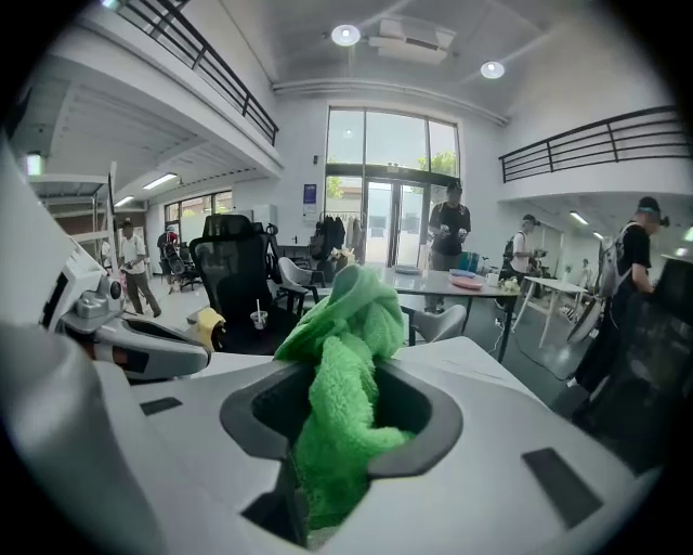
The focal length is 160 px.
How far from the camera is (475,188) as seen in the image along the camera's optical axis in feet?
10.262

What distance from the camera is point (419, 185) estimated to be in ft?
11.561

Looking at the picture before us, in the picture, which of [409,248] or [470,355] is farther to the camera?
[409,248]

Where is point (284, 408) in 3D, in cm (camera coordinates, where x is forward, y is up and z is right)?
(6.6, -6.7, -3.0)

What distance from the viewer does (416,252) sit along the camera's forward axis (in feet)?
12.646

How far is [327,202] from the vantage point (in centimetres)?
366.4

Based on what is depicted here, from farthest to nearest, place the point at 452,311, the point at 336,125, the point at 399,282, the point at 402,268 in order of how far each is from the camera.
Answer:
the point at 336,125 > the point at 402,268 > the point at 399,282 > the point at 452,311

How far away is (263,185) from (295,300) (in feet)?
11.707

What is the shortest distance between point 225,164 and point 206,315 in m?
3.913

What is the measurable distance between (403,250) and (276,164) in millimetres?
3624

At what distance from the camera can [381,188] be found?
3.617 m

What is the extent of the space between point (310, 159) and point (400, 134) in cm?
233.5

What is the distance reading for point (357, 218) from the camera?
371.5 cm

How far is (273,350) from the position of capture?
759mm

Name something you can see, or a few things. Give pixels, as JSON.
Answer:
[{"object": "cloth", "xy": [344, 391]}]

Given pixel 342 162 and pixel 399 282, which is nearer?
pixel 399 282

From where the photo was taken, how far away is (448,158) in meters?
3.269

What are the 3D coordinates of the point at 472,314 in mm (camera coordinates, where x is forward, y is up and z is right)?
(2062, -607, 1943)
